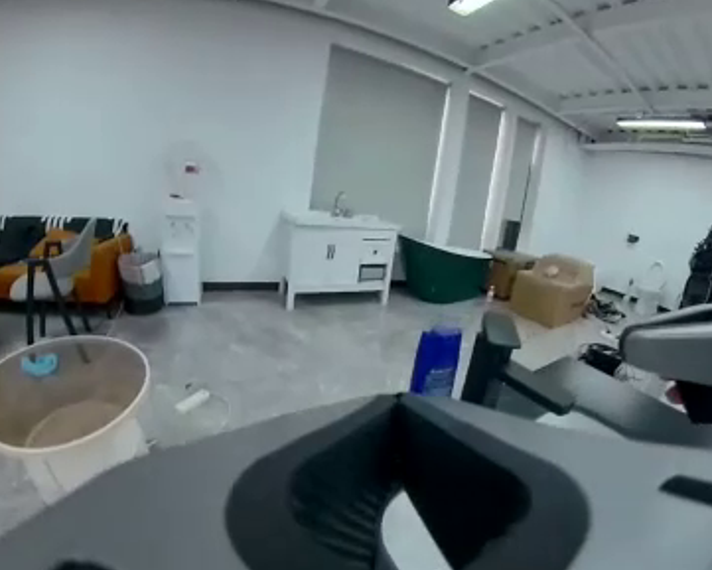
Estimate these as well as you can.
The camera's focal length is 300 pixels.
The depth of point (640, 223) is 323.8 cm.
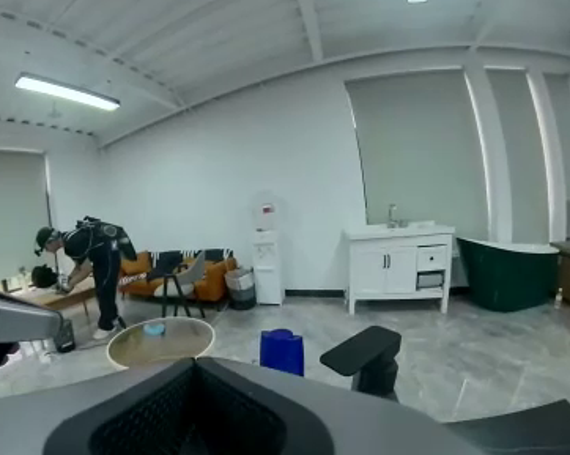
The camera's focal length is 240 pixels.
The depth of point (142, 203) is 312.1 cm.
